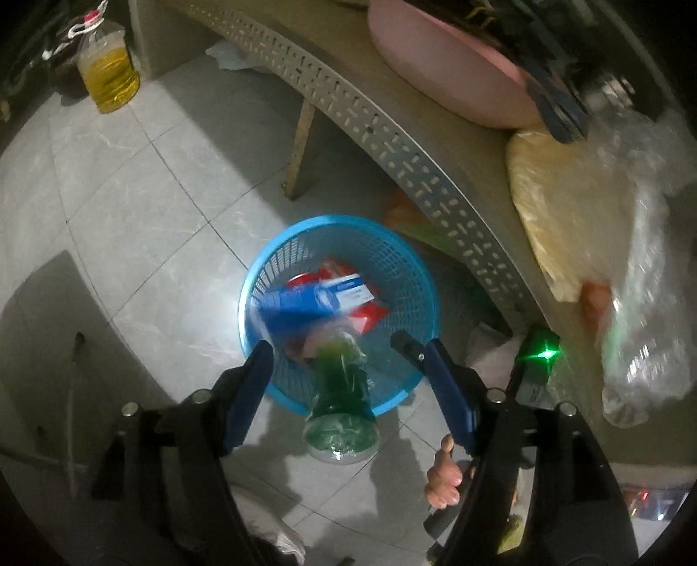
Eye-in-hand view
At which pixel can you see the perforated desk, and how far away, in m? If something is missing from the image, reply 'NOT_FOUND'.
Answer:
(384, 130), 0.213 m
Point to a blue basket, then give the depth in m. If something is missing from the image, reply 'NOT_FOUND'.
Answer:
(414, 278), 0.365 m
